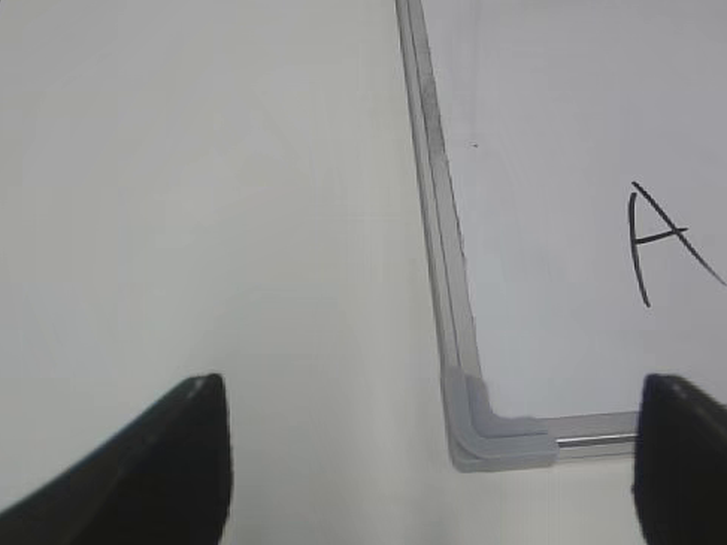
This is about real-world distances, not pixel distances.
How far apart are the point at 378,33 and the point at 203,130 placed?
148 millimetres

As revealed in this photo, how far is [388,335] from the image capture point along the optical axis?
38.0 centimetres

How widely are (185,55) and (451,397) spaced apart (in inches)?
12.58

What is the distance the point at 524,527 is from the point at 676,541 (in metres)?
0.231

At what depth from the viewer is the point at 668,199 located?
415 millimetres

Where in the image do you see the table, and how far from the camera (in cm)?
(197, 199), 44.2 cm

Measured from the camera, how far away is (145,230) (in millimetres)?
430

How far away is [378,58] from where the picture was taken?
19.99 inches

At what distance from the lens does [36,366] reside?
382mm

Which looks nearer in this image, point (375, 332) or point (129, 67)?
point (375, 332)

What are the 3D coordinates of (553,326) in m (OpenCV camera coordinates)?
(0.097, 0.028, 0.373)

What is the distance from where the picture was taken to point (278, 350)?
1.245ft

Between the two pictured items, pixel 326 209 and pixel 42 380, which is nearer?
pixel 42 380

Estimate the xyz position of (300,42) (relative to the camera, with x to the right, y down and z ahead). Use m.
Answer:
(-0.045, -0.165, 0.525)

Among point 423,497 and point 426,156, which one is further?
point 426,156

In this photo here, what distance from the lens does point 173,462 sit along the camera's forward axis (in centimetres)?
10.0

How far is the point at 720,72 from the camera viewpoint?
474 millimetres

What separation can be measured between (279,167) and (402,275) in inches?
4.40
